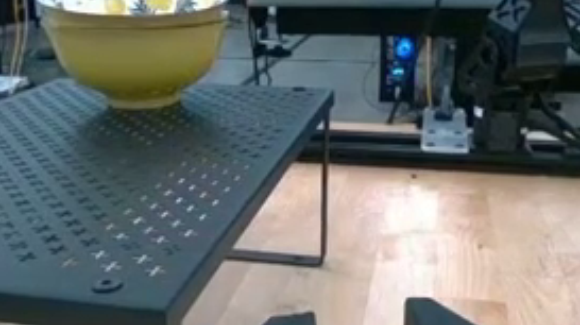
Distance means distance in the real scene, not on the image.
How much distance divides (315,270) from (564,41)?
362 millimetres

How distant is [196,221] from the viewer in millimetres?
265

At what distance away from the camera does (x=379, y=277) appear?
0.50 metres

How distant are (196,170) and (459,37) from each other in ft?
2.68

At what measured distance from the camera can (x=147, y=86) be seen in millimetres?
417

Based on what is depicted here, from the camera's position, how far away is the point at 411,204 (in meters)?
0.63

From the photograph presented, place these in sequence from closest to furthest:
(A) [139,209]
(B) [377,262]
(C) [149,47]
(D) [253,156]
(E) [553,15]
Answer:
(A) [139,209] → (D) [253,156] → (C) [149,47] → (B) [377,262] → (E) [553,15]

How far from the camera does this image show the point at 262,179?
1.046ft

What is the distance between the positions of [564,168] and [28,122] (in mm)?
526

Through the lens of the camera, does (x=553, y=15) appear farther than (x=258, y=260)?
Yes

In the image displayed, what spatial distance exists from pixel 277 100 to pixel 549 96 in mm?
421

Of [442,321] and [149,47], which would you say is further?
[149,47]

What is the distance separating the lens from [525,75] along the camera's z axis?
693 millimetres

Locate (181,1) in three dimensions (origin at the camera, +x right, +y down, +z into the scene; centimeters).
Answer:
(-7.5, -11.1, 48.0)

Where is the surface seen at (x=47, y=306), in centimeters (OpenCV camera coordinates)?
(-7.5, 4.5, 21.1)

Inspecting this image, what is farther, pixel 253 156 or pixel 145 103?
pixel 145 103

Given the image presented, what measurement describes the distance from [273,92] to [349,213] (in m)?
0.17

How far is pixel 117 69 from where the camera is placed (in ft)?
1.32

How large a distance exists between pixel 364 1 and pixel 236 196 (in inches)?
34.09

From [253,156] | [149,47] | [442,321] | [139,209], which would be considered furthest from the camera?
[149,47]

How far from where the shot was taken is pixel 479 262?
20.58 inches

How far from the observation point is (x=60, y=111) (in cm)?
43.0

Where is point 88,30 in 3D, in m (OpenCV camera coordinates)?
(-0.113, -0.073, 0.390)
